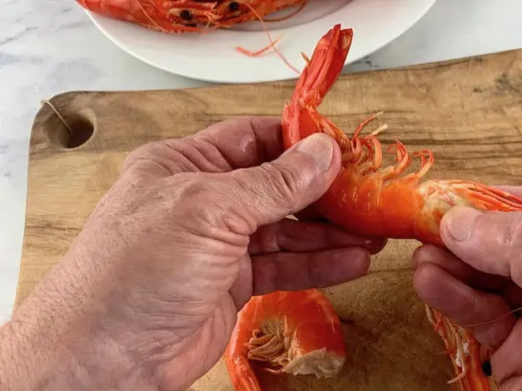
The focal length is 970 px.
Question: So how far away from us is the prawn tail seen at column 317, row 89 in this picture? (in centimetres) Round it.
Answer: Roughly 43 cm

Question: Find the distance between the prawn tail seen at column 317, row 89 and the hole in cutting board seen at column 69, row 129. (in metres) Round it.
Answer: Roughly 0.16 m

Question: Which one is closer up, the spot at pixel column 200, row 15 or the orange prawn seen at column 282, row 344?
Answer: The orange prawn seen at column 282, row 344

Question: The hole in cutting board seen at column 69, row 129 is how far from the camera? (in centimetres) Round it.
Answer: Roughly 52 cm

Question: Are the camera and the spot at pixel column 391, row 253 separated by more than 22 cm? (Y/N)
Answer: Y

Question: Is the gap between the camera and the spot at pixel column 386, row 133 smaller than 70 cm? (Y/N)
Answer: Y

